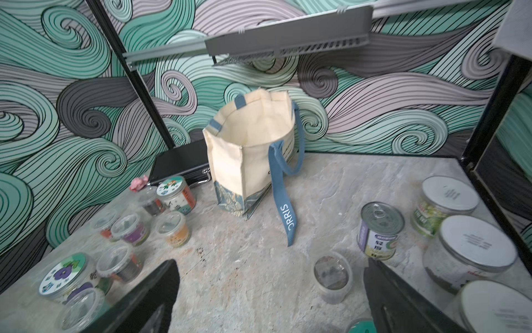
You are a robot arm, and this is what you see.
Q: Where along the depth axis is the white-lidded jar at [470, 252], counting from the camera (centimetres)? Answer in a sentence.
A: Along the camera's viewing axis, the white-lidded jar at [470, 252] is 28.2 centimetres out.
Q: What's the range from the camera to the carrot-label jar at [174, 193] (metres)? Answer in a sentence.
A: The carrot-label jar at [174, 193] appears at a camera distance of 0.537 metres.
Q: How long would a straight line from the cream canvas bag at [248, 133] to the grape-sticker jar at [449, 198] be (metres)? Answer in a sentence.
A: The segment joining the cream canvas bag at [248, 133] and the grape-sticker jar at [449, 198] has a length of 0.546 metres.
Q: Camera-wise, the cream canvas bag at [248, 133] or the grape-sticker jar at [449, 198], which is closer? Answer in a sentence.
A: Comparing how far the cream canvas bag at [248, 133] and the grape-sticker jar at [449, 198] are from the camera, the nearer is the grape-sticker jar.
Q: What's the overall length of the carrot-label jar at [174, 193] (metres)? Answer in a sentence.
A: At full length, the carrot-label jar at [174, 193] measures close to 0.117 metres.
